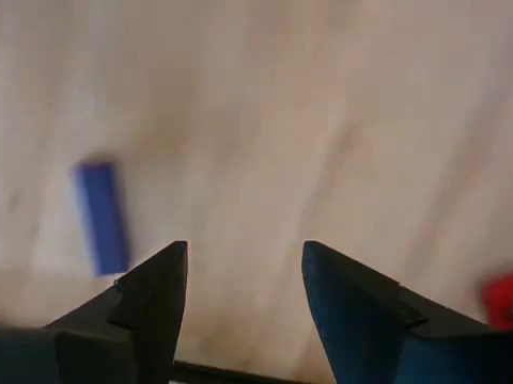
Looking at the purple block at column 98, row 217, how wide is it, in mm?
26 mm
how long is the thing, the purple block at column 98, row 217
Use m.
0.072 m
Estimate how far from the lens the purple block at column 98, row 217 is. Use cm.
21.3 cm
